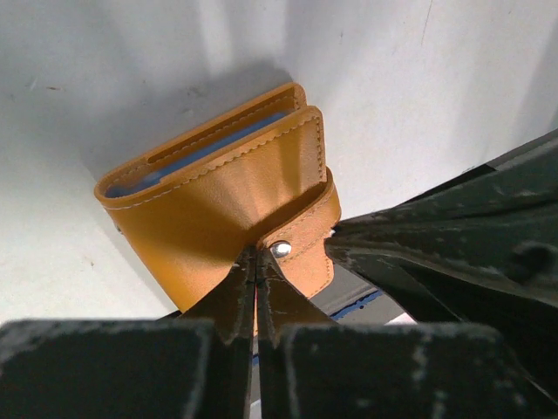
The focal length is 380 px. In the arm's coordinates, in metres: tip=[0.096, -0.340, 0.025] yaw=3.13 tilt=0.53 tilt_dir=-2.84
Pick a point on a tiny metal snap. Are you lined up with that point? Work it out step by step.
Tiny metal snap: at (280, 248)
Spot straight below the gripper: (236, 230)
Gap right in the picture: about 0.009 m
Gap up in the picture: about 0.005 m (as if seen from straight overhead; perspective puts the point's pixel below the landing spot)
Picture right, in the arm's axes = (cos(yaw), sin(yaw)) = (cos(3.13), sin(3.13)) = (-1.000, 0.012)
Picture up, in the arm's axes = (-sin(yaw), cos(yaw)) = (-0.012, -1.000)
Move = gap right * picture right + gap up * picture up = 0.009 * (-1.000, 0.012) + 0.005 * (-0.012, -1.000) = (-0.009, -0.005) m
Target = tip + move = (0.096, -0.340) + (-0.009, -0.005) = (0.087, -0.345) m
Distance to move = sqrt((-0.009)^2 + (-0.005)^2) = 0.010 m
Lined up (within 0.02 m)? 0.010 < 0.02, so yes
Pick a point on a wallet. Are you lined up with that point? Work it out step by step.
Wallet: at (228, 189)
Spot straight below the gripper: (236, 230)
Gap right in the picture: about -0.009 m
Gap up in the picture: about 0.037 m
Picture right, in the arm's axes = (cos(yaw), sin(yaw)) = (cos(3.13), sin(3.13)) = (-1.000, 0.012)
Picture up, in the arm's axes = (-sin(yaw), cos(yaw)) = (-0.012, -1.000)
Move = gap right * picture right + gap up * picture up = -0.009 * (-1.000, 0.012) + 0.037 * (-0.012, -1.000) = (0.009, -0.037) m
Target = tip + move = (0.096, -0.340) + (0.009, -0.037) = (0.105, -0.377) m
Distance to move = sqrt(0.009^2 + (-0.037)^2) = 0.038 m
Lined up (within 0.02 m)? 0.038 >= 0.02, so no
